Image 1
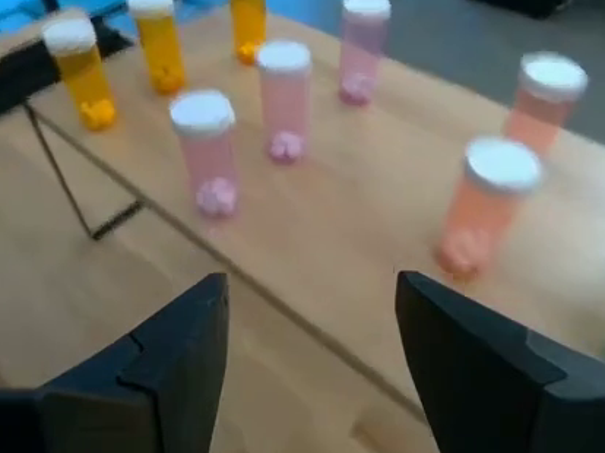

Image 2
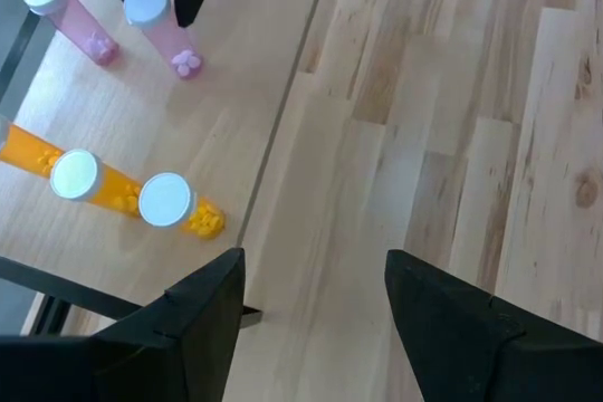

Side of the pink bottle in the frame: left.
